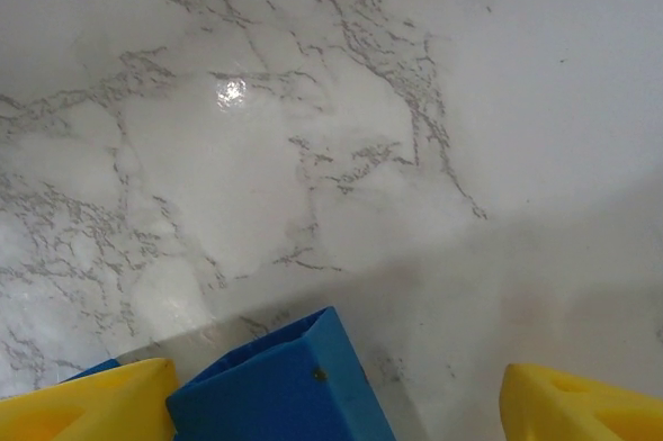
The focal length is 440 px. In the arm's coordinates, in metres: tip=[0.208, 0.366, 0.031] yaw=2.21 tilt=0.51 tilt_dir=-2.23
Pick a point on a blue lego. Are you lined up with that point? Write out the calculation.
Blue lego: at (286, 407)
Going straight down, the gripper lands at: (340, 384)
Offset right in the picture ≈ -0.008 m
Offset up in the picture ≈ 0.000 m
Picture right, in the arm's axes = (cos(yaw), sin(yaw)) = (cos(2.21), sin(2.21)) = (-0.597, 0.803)
Picture up, in the arm's axes = (-sin(yaw), cos(yaw)) = (-0.803, -0.597)
Move = offset right × picture right + offset up × picture up = -0.008 × (-0.597, 0.803) + 0.000 × (-0.803, -0.597) = (0.005, -0.006) m
Goal = tip + move = (0.208, 0.366) + (0.005, -0.006) = (0.213, 0.360) m
Length of the move = √(0.005² + (-0.006)²) = 0.008 m
Lined up (within 0.02 m)? 0.008 < 0.02, so yes
